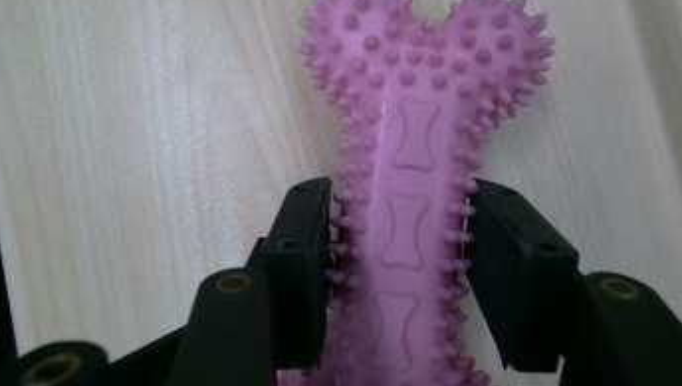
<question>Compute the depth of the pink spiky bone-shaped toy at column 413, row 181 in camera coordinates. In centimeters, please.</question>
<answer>~7.7 cm.</answer>
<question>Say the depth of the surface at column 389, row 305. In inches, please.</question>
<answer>~3.0 in.</answer>
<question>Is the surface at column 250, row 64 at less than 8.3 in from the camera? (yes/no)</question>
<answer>Yes.</answer>
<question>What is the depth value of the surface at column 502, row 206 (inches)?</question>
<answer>~3.2 in.</answer>
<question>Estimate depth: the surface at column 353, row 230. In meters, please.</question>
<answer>~0.079 m.</answer>
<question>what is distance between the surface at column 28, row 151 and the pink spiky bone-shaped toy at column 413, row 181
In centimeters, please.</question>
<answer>~11.4 cm.</answer>
